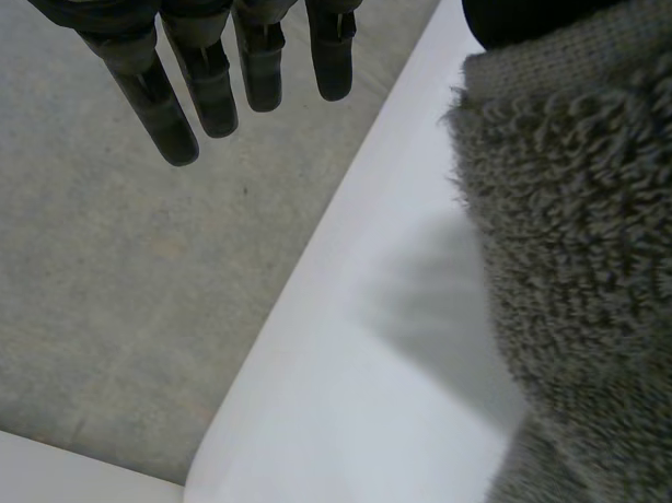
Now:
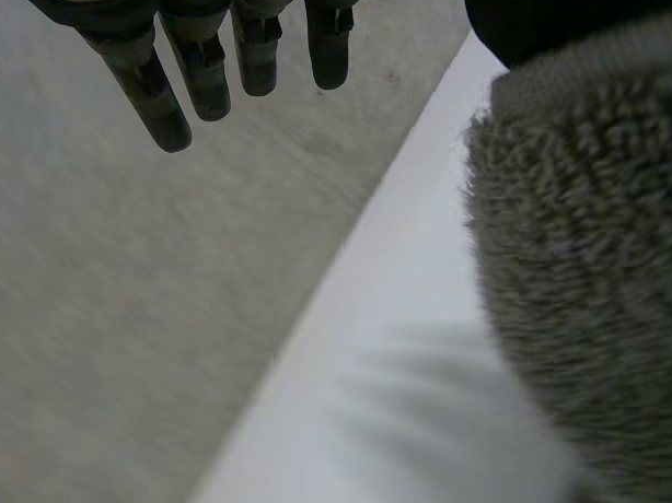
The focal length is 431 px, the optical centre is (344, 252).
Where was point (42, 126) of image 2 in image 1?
[37, 32]
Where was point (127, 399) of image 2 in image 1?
[164, 297]
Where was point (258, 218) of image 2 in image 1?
[272, 115]
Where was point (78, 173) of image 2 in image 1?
[83, 81]
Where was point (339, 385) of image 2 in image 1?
[347, 287]
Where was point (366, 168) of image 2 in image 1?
[389, 48]
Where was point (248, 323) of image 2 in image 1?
[270, 224]
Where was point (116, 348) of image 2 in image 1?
[147, 252]
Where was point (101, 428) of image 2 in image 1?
[145, 321]
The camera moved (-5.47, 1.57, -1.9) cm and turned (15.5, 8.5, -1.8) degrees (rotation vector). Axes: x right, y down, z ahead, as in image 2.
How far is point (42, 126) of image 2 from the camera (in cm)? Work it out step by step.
Match in image 1: (37, 32)
Lens distortion: small
With the camera's turn undone = (37, 32) rotated by (-15.5, -8.5, 1.8) degrees = (-26, 137)
Disparity in x = -26 - 42 = -68 px
Pixels from centre = -26 - 344 = -370 px
Depth = (focal length · move right - pixels from centre · move ahead) / disparity = (431 · (-5.47) - (-370) · (-1.9)) / (-68) = (-2357.57 - 703) / (-68) = -3060.57 / (-68) = 45.0 cm
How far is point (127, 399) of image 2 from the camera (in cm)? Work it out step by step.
Match in image 1: (164, 297)
Lens distortion: small
With the camera's turn undone = (164, 297) rotated by (-15.5, -8.5, 1.8) degrees = (63, 423)
Disparity in x = 63 - 127 = -64 px
Pixels from centre = 63 - 344 = -281 px
Depth = (focal length · move right - pixels from centre · move ahead) / disparity = (431 · (-5.47) - (-281) · (-1.9)) / (-64) = (-2357.57 - 533.9) / (-64) = -2891.47 / (-64) = 45.2 cm
